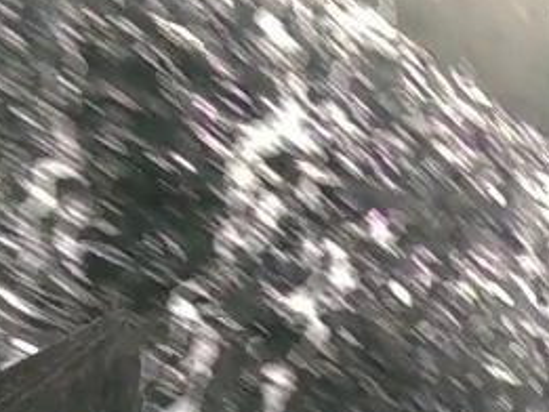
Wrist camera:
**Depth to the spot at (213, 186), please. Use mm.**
200 millimetres

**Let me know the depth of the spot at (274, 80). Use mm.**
194 millimetres

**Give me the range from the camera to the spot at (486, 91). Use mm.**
193 millimetres

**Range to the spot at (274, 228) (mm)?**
202 millimetres

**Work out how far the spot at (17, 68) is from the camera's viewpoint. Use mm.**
194 millimetres

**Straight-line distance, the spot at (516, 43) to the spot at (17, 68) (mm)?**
103 millimetres

